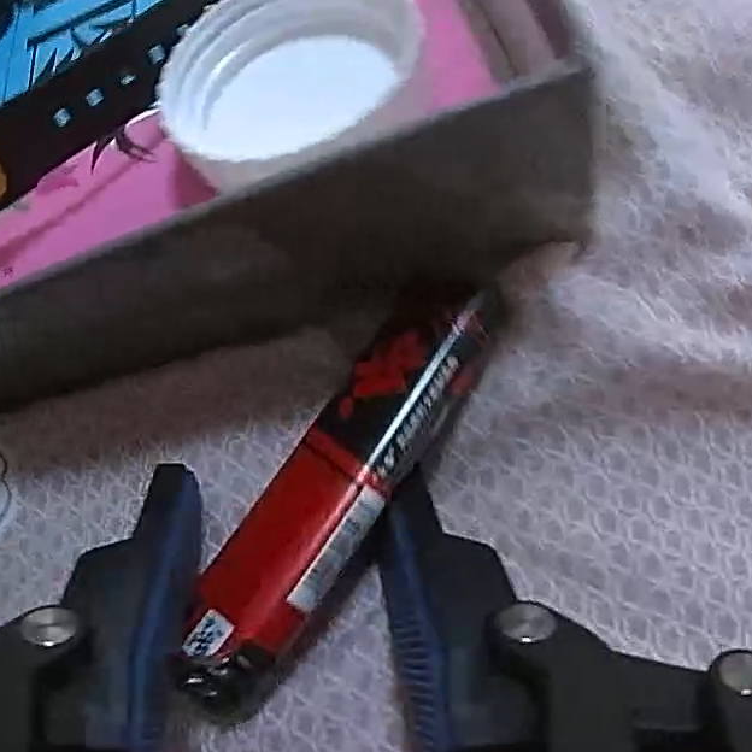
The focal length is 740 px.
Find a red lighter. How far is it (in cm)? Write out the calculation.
Location: (313, 513)
Opposite edges: (289, 456), (378, 516)
Size in the image = √((378 − 289)² + (516 − 456)²) = 107 px
Actual size ≈ 1.6 cm
Distance from the camera = focal length × actual size ÷ size in the image = 740 × 1.6 ÷ 107 = 11.1 cm
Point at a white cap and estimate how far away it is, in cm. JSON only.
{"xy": [307, 57], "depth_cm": 13.7}
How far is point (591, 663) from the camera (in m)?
0.068
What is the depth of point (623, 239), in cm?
11.5
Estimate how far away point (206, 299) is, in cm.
12.2
